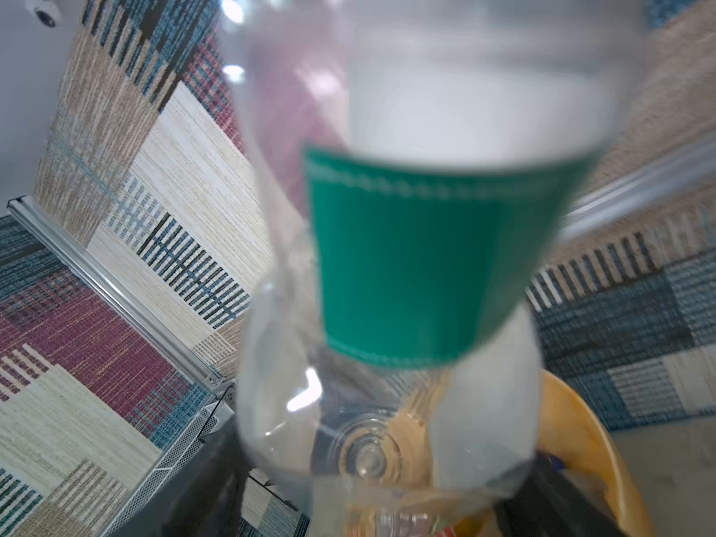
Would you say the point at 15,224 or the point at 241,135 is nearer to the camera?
the point at 241,135

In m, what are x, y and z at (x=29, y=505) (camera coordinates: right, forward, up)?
(-0.532, 0.508, -0.360)

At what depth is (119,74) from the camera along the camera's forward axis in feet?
1.409

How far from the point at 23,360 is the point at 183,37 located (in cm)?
60.6

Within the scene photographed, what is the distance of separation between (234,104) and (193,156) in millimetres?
114

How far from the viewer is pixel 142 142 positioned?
1.563ft

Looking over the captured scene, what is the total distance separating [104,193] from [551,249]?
2.413 feet

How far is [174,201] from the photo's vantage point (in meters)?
0.519

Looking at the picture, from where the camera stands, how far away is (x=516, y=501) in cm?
8.1

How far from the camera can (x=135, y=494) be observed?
595 mm

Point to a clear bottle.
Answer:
(406,260)

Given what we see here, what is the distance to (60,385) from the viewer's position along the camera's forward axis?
588 mm

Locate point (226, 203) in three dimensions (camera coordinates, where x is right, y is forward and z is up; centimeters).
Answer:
(-21.0, 48.9, 9.7)

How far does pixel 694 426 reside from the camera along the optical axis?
445 mm

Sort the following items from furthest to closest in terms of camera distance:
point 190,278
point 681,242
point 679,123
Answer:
point 190,278, point 681,242, point 679,123

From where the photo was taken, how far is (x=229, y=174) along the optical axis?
0.460 m

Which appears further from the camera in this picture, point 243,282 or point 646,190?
point 243,282

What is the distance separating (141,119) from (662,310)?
0.776 meters
